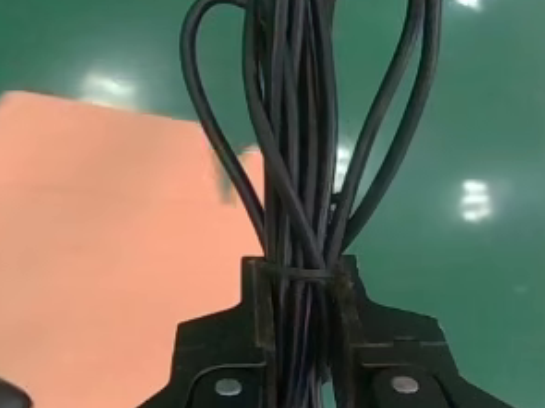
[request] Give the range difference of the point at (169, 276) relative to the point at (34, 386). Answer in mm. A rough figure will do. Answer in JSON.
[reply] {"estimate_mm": 67}
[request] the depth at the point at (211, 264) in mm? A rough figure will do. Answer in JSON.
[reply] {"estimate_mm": 483}
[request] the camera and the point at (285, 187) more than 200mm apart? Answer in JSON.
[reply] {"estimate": false}
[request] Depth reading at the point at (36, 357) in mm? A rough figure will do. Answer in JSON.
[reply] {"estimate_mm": 394}
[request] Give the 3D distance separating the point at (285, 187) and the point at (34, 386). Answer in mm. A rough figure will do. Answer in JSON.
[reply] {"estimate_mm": 292}
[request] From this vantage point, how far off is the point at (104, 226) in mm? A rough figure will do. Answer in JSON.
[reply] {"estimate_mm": 433}
